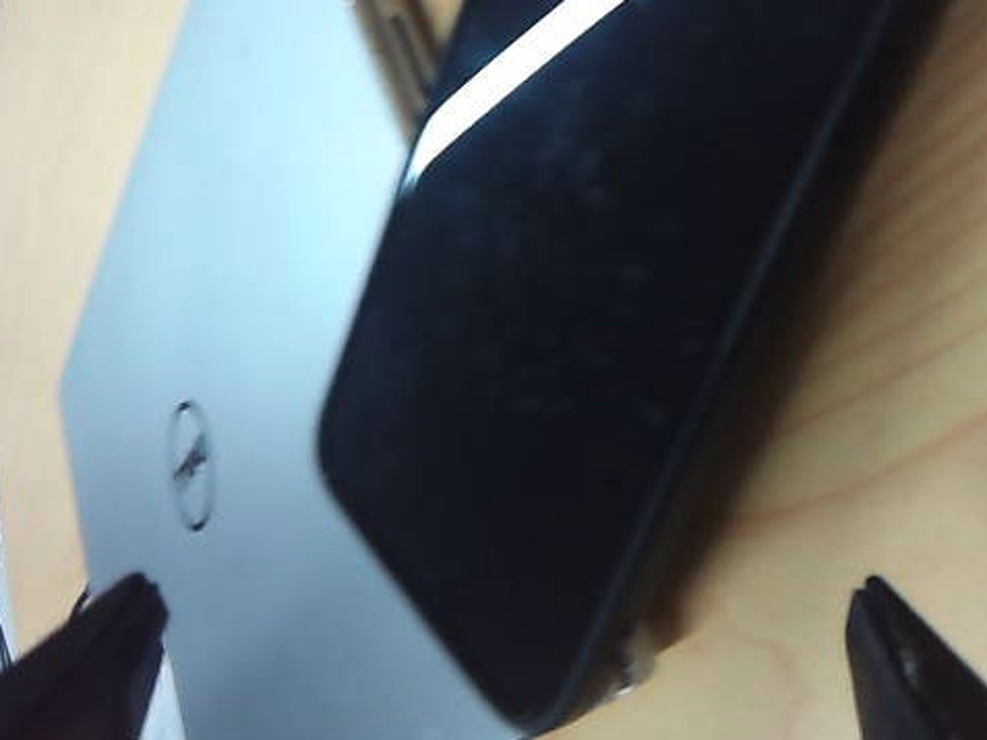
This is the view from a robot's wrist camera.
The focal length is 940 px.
Tell me if the tool tip is pointed at the phone near [650, 209] with no more than 4.7 cm of miss. (Y/N) Y
what is distance of the phone near [650, 209] to the camera
In centimeters, please. 13.3
